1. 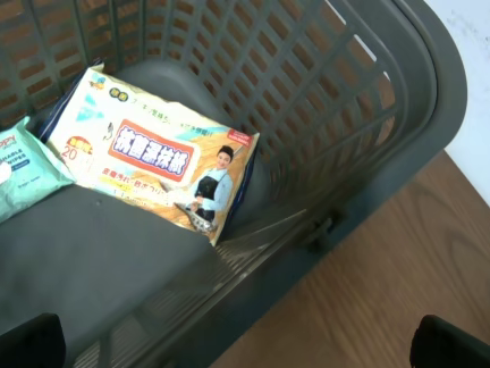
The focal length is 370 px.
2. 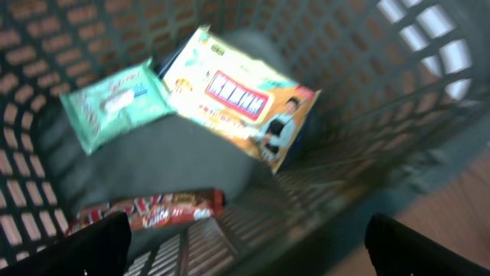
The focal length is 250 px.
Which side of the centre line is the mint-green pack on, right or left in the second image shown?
left

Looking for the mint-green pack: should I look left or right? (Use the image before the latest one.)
left

